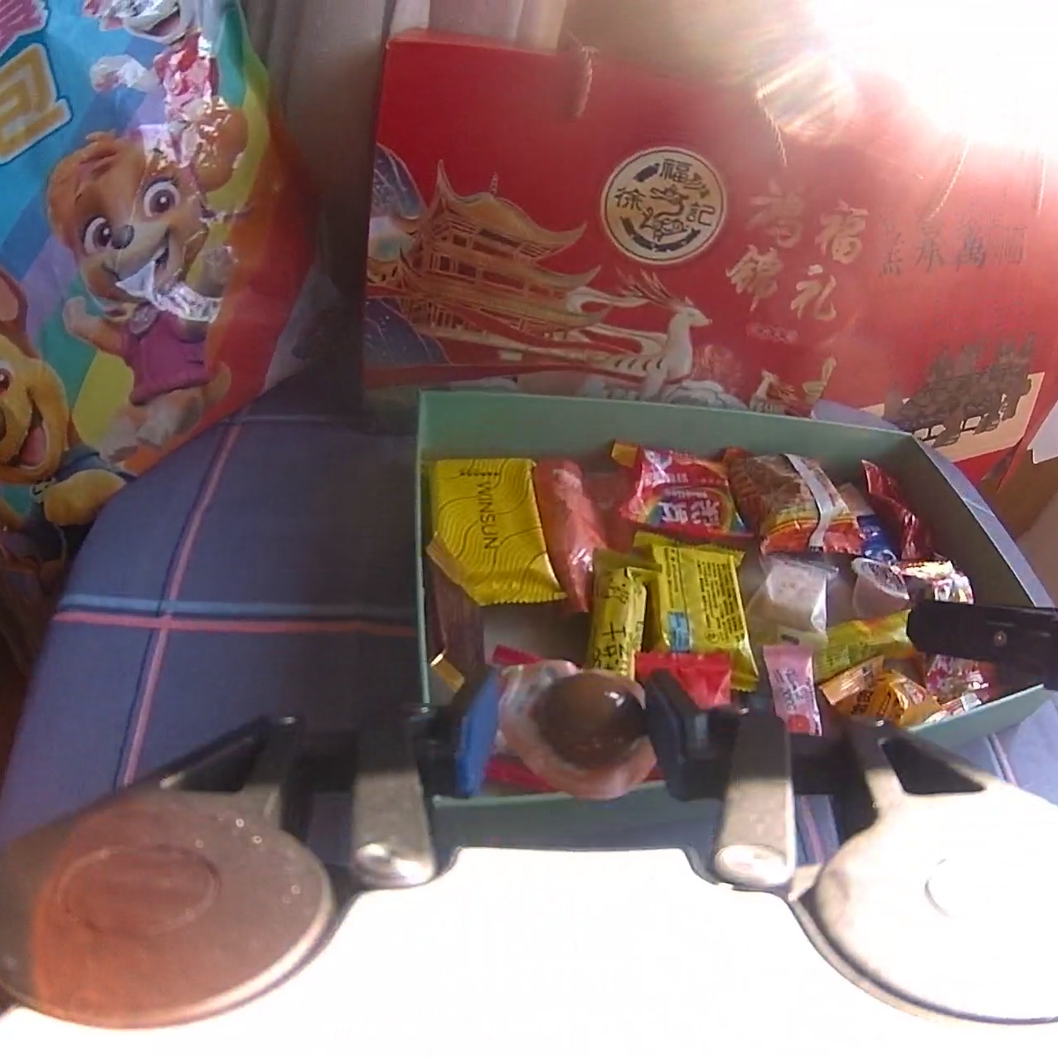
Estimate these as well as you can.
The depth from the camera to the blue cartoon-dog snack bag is 25.1cm.
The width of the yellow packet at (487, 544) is 5.7cm.
